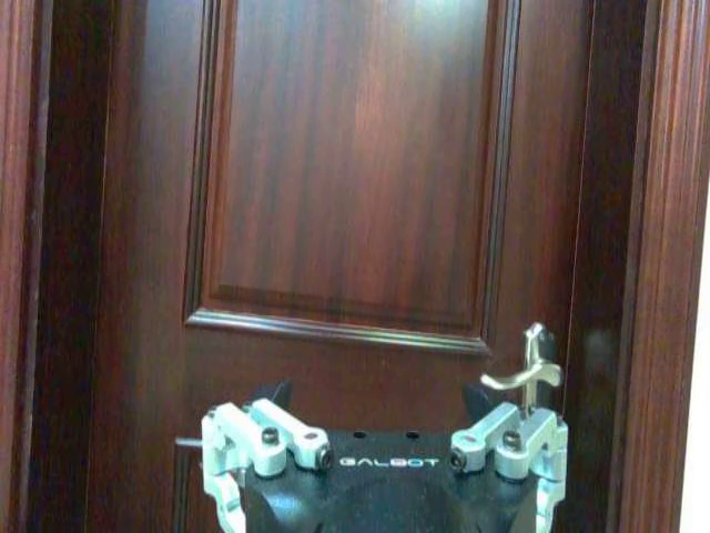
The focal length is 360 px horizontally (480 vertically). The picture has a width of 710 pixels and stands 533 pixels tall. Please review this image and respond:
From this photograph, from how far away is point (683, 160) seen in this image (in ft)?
1.370

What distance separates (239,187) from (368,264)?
0.646 ft

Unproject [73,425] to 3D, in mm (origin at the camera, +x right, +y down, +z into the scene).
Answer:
(-364, 149, 449)

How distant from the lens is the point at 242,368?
495 mm

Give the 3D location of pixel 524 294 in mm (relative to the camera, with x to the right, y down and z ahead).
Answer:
(240, 28, 522)

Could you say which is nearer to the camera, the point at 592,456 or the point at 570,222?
the point at 592,456

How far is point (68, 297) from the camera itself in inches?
16.76

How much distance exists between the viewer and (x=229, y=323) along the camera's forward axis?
49.2 centimetres

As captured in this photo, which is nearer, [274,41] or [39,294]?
[39,294]

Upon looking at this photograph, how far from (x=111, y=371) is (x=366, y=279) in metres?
0.360

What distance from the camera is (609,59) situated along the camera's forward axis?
0.485 metres

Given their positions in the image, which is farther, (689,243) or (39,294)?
(689,243)

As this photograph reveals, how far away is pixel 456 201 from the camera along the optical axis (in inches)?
20.25

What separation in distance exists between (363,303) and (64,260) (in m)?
0.367

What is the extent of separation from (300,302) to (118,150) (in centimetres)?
28.7

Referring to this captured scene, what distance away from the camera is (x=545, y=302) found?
524mm

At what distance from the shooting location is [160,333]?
1.593 ft

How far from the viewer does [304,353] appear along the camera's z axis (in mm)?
500

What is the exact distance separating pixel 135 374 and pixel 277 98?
1.130 ft

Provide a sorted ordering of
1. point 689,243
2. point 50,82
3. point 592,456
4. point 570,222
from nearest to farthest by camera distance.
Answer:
point 50,82, point 689,243, point 592,456, point 570,222

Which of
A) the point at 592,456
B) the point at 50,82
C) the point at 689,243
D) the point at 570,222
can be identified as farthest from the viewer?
the point at 570,222

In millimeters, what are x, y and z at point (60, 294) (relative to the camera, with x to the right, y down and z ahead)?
(-351, 22, 415)

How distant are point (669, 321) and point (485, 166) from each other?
0.858 feet
